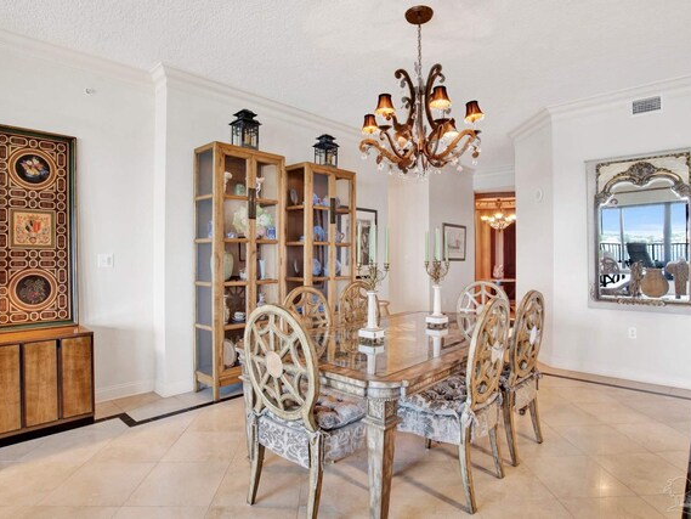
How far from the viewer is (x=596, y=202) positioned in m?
4.21

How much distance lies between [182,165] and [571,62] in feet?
10.9

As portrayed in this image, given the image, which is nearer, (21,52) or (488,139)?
(21,52)

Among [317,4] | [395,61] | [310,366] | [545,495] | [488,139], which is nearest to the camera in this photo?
[310,366]

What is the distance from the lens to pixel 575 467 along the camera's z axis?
2.36 metres

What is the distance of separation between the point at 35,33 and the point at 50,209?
4.00 ft

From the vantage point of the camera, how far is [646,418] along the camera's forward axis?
3.07 meters

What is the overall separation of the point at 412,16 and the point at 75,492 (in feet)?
10.7

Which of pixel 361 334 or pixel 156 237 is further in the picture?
pixel 156 237

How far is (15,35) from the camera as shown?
2.95 m

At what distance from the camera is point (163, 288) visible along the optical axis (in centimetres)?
355

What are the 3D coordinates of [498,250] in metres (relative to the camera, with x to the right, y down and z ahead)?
(3.81, -0.21, 10.58)

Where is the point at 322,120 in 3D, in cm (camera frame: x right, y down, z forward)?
(-26, -154, 473)

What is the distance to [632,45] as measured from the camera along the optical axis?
3136 mm

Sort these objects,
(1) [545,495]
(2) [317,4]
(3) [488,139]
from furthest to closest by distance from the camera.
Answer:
(3) [488,139] > (2) [317,4] > (1) [545,495]

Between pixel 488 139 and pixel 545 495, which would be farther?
pixel 488 139

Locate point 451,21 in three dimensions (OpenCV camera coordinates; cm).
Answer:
(69, -156, 278)

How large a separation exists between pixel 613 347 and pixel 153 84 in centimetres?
493

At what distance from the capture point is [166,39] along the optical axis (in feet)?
9.98

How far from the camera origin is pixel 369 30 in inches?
115

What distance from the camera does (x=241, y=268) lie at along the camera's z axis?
3764 mm

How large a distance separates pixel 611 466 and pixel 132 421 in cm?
306

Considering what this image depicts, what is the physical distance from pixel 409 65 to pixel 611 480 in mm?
3117
